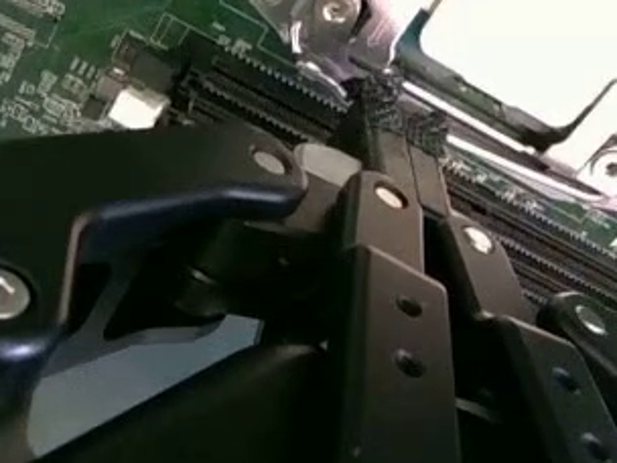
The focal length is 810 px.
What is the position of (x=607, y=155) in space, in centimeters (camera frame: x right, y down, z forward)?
(6.4, -1.6, 16.9)

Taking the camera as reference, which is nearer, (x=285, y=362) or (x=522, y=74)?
(x=285, y=362)

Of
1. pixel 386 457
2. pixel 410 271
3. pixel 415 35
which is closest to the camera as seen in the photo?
pixel 386 457

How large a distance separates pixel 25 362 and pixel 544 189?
136 millimetres

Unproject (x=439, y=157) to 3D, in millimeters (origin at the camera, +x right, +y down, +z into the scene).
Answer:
(24, -14, 147)

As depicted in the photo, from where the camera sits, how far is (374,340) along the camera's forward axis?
0.275 ft

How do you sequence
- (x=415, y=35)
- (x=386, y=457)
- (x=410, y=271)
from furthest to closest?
(x=415, y=35) > (x=410, y=271) > (x=386, y=457)

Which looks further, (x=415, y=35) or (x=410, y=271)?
(x=415, y=35)

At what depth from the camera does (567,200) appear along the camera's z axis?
183mm

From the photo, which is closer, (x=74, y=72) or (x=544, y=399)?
(x=544, y=399)

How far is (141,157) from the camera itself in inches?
3.94

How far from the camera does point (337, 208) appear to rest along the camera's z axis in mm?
120

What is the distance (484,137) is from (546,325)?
0.064 m

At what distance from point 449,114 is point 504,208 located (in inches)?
1.17

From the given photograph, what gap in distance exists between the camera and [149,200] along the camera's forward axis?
94 mm

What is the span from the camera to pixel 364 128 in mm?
143

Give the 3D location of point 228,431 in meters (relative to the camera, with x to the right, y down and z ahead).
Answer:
(-0.007, 0.018, 0.075)

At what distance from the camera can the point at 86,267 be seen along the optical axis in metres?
0.095

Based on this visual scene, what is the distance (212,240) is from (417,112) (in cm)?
6.4

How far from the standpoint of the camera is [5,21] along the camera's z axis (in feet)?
0.533

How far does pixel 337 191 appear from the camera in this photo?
0.411 feet

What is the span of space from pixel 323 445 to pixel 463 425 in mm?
25

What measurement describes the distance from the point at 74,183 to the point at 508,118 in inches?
4.09
